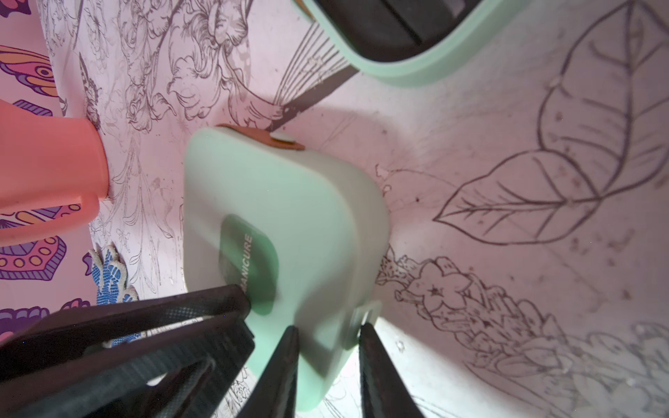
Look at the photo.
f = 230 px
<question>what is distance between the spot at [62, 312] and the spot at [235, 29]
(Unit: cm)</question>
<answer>14.5 cm</answer>
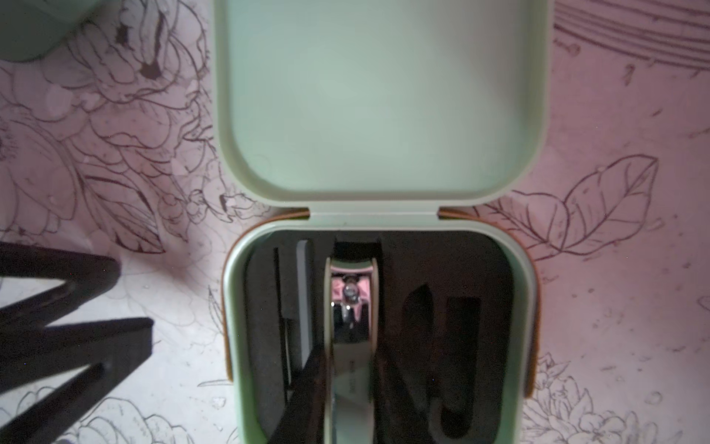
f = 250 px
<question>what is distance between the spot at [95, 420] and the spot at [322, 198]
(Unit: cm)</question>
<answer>16.3 cm</answer>
